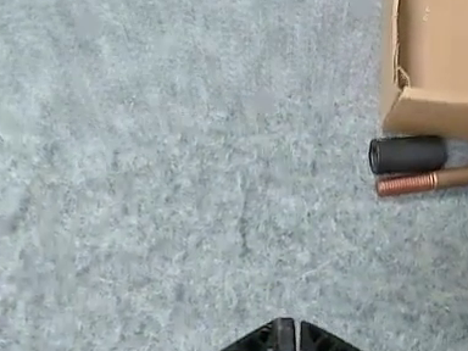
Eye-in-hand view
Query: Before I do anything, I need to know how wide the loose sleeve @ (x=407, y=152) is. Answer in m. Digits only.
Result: 0.018
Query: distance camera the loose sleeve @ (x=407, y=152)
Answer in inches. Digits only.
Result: 10.9
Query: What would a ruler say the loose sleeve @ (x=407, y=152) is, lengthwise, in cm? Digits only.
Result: 4.0
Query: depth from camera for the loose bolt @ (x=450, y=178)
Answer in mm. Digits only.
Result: 278
